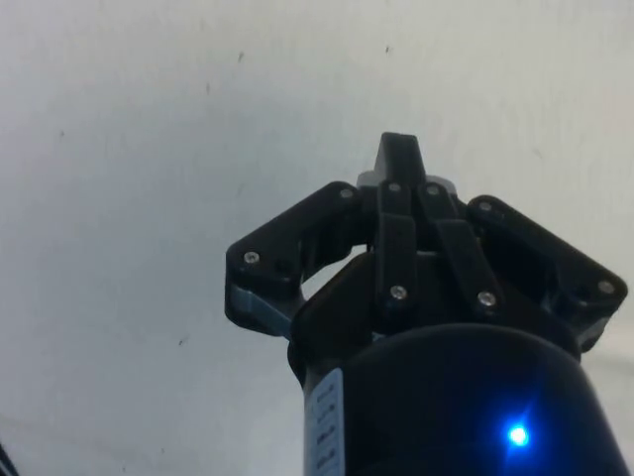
**Question:** How far from the camera would you say the point at (166, 329) is? (Unit: centimetres) Digits only.
**Answer:** 56.5

**Question:** How far are the point at (100, 115) and the point at (244, 420) from each other? (Unit: centimetres) Digits only.
**Answer:** 35.5

**Question:** How much farther than the point at (423, 153) is the point at (244, 420) from the camera? (Unit: centimetres) Digits only.
**Answer:** 18.0

**Question:** Do you think the point at (220, 219) or the point at (185, 57) is closer to the camera?
**Answer:** point at (185, 57)

**Question:** I'd like the distance from the camera to the point at (100, 115). (Unit: centimetres) Digits only.
**Answer:** 44.1

**Question:** Depth estimate for the point at (605, 14), please. (Unit: centimetres) Digits only.
**Answer:** 40.7

**Question:** The point at (605, 14) to the point at (220, 219), how far? (Unit: centimetres) Digits only.
**Answer:** 31.7

**Question:** what is distance between the point at (185, 57) and the point at (166, 329)
(Unit: centimetres) Digits only.
**Answer:** 26.0

